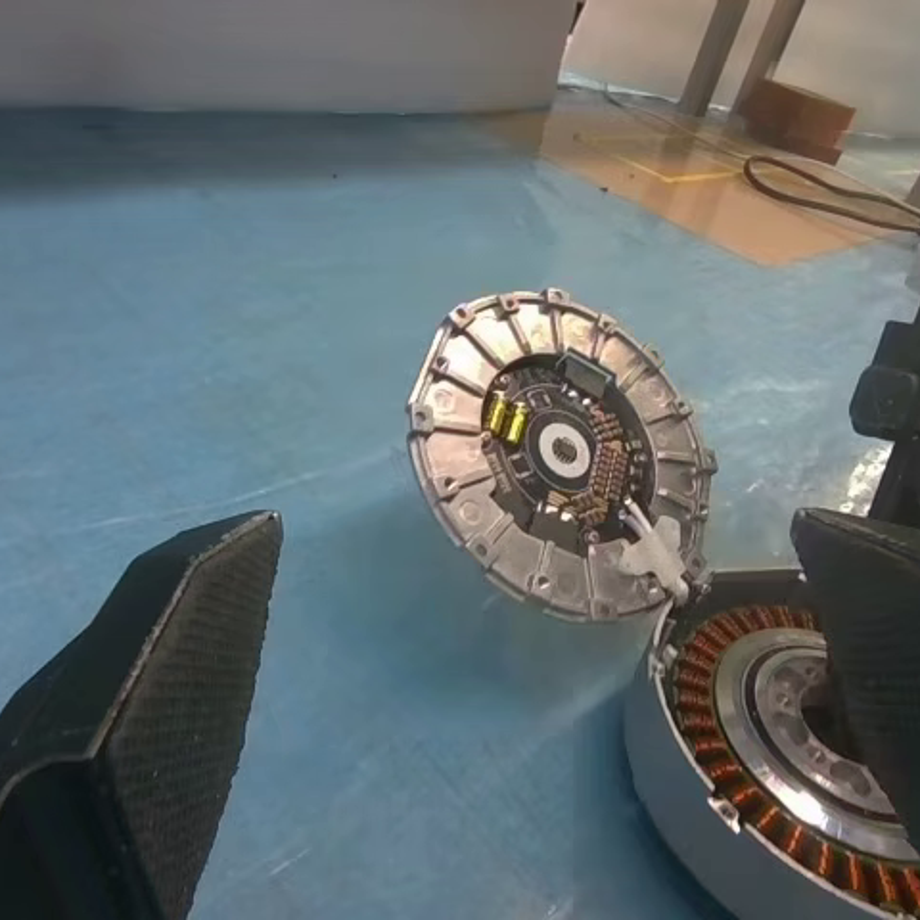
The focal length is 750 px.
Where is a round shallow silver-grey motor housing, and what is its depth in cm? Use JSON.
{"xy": [562, 464], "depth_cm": 20.5}
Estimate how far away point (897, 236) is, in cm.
71.0
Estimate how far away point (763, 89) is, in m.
1.05
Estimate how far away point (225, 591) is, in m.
0.08
